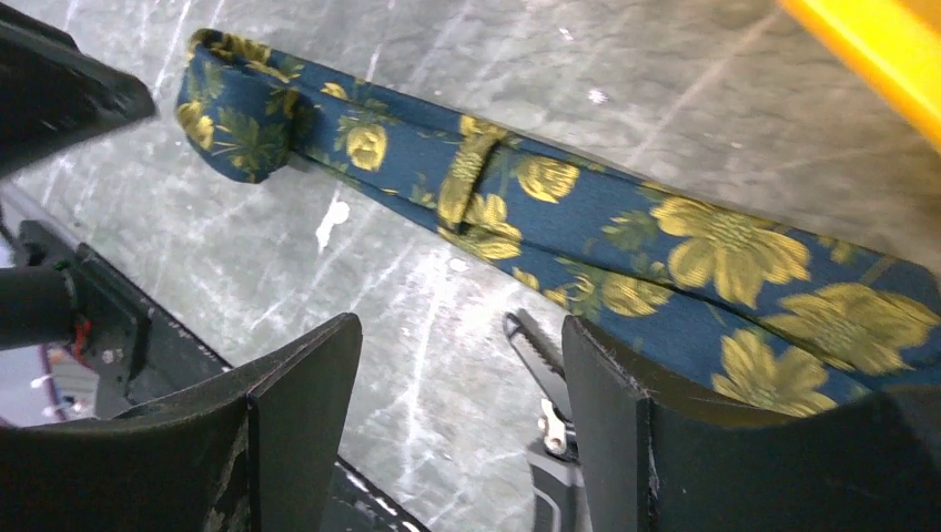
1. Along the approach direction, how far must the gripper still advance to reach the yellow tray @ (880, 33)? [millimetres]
24 mm
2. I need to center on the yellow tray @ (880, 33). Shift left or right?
Right
